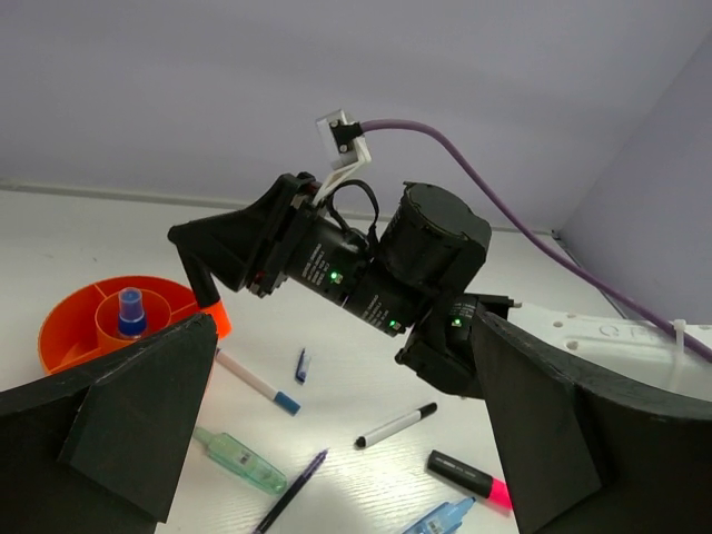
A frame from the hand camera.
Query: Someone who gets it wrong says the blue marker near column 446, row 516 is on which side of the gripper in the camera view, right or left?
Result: left
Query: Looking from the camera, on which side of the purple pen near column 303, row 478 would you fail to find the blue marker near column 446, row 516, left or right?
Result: left
